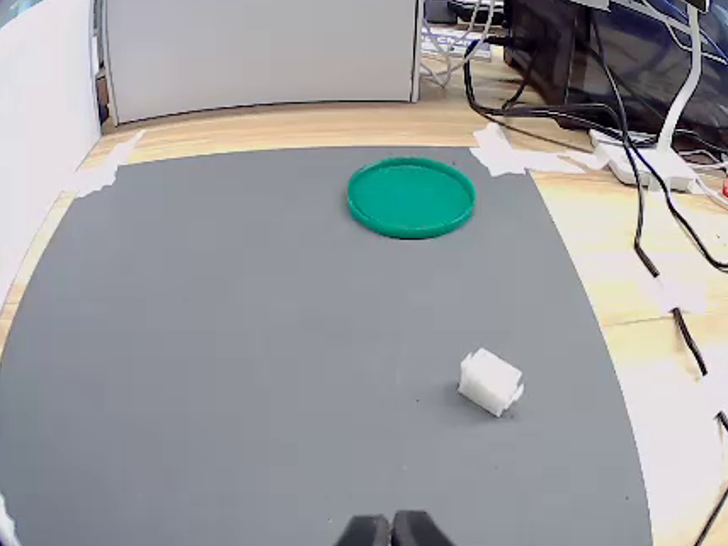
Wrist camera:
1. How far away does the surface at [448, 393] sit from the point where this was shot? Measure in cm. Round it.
22
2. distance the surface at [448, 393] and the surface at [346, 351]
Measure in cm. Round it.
5
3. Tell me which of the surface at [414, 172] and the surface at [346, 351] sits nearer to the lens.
surface at [346, 351]
